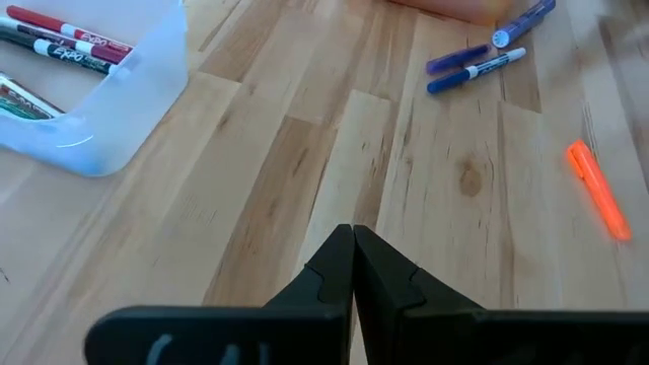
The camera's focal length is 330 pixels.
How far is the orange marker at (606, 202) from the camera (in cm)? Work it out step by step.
Actual size ≈ 8.4 cm
Opposite edges: (573, 144), (627, 240)
Size in the image = √((627 − 573)² + (240 − 144)²) = 110 px
Depth = focal length × actual size ÷ size in the image = 330 × 8.4 ÷ 110 = 25.2 cm
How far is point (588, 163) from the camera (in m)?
0.267
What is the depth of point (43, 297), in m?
0.175
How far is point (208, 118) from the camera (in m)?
0.248
